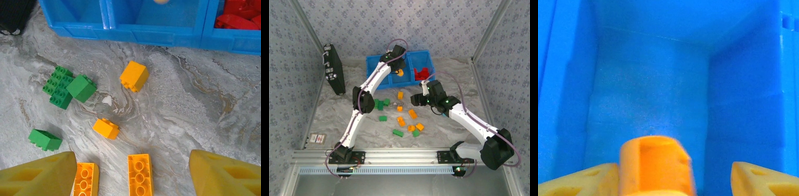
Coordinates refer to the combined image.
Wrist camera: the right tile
**Question:** Now determine: point (759, 150) or point (657, 50), which is farther from the camera?
**Answer:** point (657, 50)

**Question:** Distance from camera to point (566, 159): does it exceed 200 mm? Yes or no?
**Answer:** no

**Question:** Report the depth value at point (570, 6). In millimeters, please. Just the number.
**Answer:** 107

